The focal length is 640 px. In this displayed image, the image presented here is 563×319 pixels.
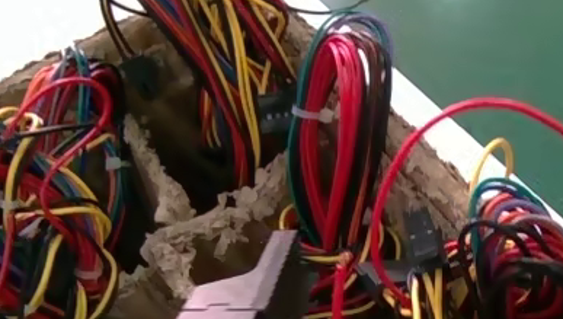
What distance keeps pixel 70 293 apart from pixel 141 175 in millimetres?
65

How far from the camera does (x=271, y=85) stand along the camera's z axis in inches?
10.78

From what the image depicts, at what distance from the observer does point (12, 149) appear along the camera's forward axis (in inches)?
8.78

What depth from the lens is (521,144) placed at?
4.527 ft

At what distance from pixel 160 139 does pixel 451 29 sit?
149.1 centimetres

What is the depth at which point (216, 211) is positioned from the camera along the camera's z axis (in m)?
0.266

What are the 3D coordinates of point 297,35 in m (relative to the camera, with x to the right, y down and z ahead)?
(0.008, -0.049, 0.262)

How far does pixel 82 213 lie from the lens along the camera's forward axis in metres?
0.236

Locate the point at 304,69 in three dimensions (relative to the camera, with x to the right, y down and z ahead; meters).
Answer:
(0.010, -0.032, 0.238)

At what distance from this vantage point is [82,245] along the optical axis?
24.0cm

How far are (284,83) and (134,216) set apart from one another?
0.285ft

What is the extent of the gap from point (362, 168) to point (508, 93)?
1.379 meters

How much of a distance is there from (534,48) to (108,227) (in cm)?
151.7

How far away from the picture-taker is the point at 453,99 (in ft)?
4.971

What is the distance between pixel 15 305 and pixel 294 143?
0.356ft

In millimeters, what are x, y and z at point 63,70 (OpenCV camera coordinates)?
(-80, -32, 266)

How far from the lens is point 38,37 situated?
0.787 m

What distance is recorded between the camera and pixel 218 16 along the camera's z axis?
26.4 centimetres
